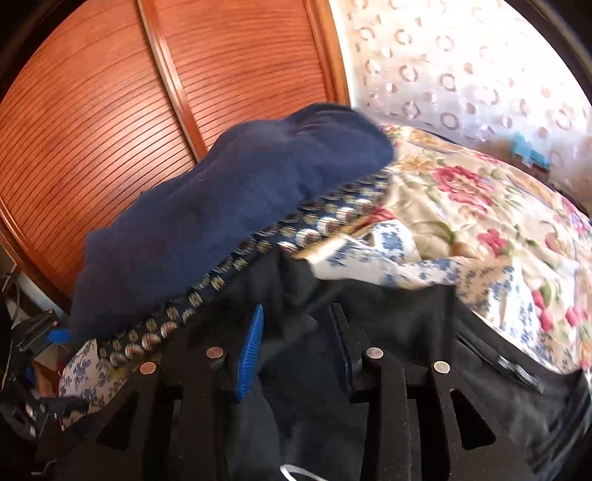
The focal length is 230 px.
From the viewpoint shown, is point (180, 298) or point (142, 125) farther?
point (142, 125)

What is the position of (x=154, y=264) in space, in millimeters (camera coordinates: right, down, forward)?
(-117, 10, 165)

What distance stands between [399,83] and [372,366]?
74.42 inches

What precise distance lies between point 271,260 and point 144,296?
4.69 inches

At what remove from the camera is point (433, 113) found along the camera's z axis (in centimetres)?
121.2

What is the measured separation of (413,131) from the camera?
2.831 ft

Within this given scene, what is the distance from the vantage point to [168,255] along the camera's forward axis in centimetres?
16.7

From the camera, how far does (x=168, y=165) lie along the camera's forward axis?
709 mm

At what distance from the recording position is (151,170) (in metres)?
0.669

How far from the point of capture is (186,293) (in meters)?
0.186

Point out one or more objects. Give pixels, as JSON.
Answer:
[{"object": "dark cloth", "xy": [389, 318]}]

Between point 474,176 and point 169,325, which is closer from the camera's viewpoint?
point 169,325

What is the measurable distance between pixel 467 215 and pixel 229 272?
0.651 m

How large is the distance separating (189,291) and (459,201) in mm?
724

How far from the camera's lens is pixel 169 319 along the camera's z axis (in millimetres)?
173

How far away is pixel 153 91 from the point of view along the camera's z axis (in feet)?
1.716

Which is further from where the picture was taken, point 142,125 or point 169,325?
point 142,125

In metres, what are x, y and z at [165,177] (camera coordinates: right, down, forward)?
(-0.482, -0.278, 0.723)
